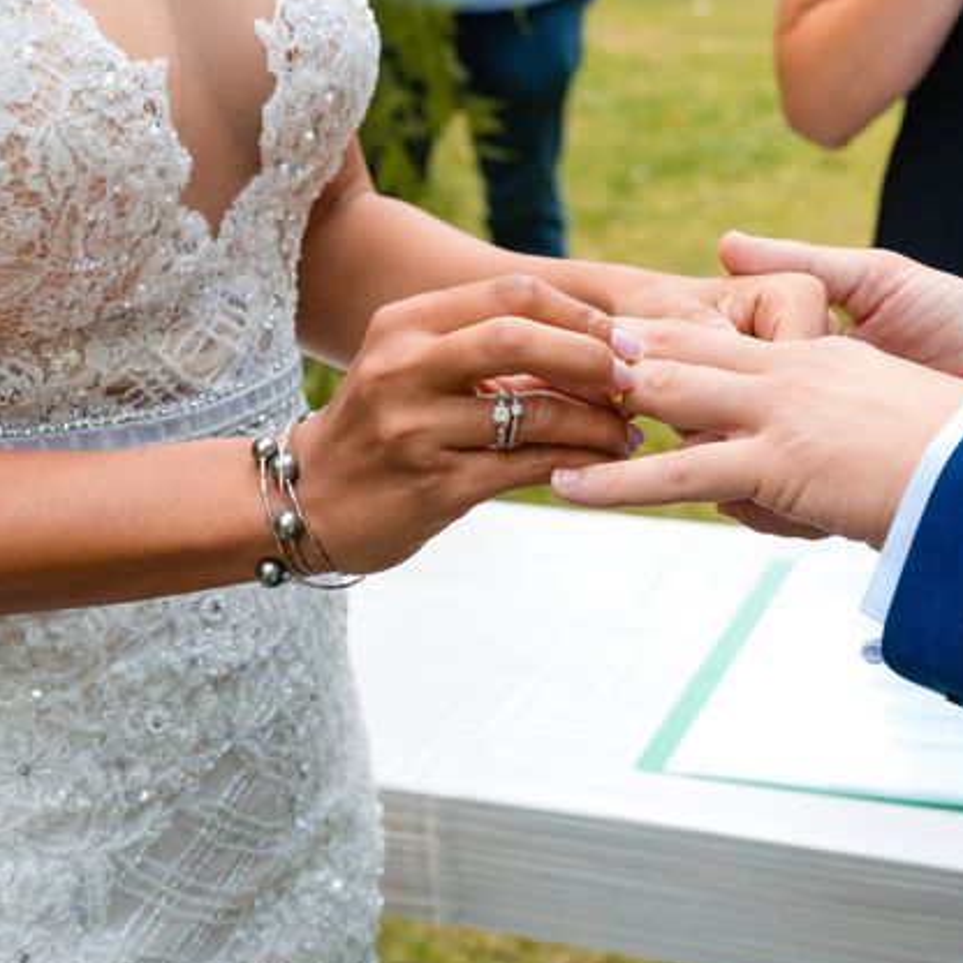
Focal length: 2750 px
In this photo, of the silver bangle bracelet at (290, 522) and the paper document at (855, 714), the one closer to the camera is the silver bangle bracelet.
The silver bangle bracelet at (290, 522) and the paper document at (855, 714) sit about 44.2 cm from each other.
